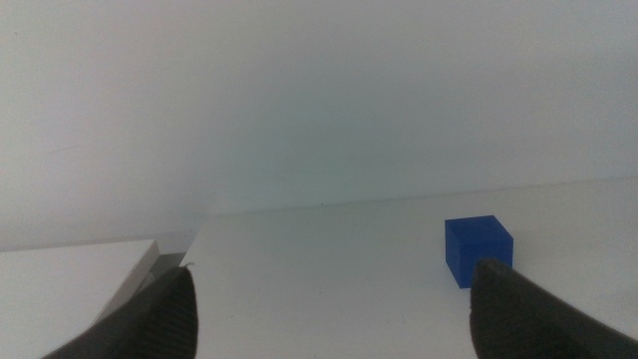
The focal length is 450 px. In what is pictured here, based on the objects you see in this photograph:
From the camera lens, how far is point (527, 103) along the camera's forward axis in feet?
1.981

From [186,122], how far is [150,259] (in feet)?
0.635

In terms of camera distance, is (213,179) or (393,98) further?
(213,179)

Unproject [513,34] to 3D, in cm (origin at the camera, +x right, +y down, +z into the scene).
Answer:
(24.0, -18.7, 57.3)

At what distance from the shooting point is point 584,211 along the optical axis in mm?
559

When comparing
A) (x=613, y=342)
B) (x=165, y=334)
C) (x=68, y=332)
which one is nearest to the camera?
(x=613, y=342)

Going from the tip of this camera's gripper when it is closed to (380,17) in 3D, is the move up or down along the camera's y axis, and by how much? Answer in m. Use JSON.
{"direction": "up", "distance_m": 0.236}

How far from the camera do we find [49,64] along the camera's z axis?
604mm

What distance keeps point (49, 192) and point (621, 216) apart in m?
0.774

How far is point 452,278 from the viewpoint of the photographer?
0.465 meters

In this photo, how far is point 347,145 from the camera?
2.080ft

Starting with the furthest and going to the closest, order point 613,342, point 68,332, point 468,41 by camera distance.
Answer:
point 468,41
point 68,332
point 613,342

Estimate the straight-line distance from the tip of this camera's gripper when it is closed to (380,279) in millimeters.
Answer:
372

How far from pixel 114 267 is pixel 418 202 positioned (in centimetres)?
41.1

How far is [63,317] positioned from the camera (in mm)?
480

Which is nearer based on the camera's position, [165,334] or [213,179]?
[165,334]

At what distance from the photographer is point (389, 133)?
62.6cm

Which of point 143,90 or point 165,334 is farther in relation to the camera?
point 143,90

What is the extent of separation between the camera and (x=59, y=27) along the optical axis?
1.921ft

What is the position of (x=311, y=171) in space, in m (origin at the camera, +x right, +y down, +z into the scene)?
(-0.018, -0.016, 0.651)

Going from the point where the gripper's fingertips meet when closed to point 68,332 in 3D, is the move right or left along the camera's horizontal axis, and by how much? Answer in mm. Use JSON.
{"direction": "left", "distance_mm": 260}

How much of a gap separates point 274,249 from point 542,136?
1.292 ft

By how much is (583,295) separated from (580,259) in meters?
0.063

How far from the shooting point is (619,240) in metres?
0.491

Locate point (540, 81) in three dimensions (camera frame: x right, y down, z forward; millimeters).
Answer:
(283, -132, 592)

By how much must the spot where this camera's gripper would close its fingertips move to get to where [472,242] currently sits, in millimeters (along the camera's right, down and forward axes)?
(137, 29, 312)

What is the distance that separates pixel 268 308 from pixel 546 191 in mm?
413
